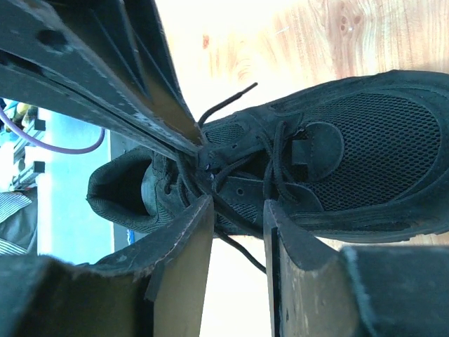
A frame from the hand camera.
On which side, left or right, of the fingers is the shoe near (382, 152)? Right.
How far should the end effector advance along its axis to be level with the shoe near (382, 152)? 0.9cm.
